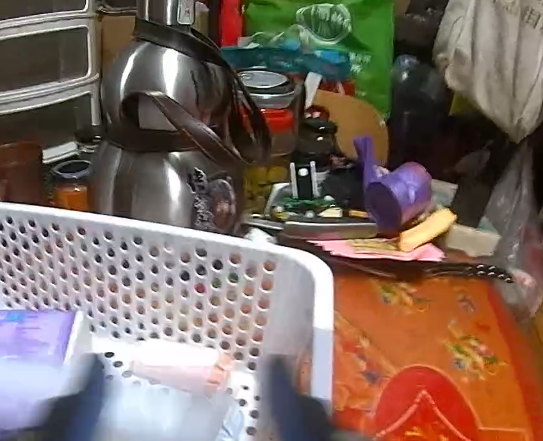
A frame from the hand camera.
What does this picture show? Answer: It shows a cluttered tabletop with a perforated plastic basket in front of a metal flask, jars, bags and other household items.
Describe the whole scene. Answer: A white plastic basket with round holes sits in front on a table with a patterned orange-red covering, and a few packages are inside it. Behind it are a shiny metal flask with a dark strap, some jars, and a tray of small items with a purple cup-like object. Plastic drawers and hanging bags fill the background.
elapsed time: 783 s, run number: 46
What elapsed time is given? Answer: The elapsed time is 783 s.
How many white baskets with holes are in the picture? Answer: One basket
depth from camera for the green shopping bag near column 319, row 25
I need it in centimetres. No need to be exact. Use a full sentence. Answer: The green shopping bag near column 319, row 25 is at a depth of 85 centimetres.
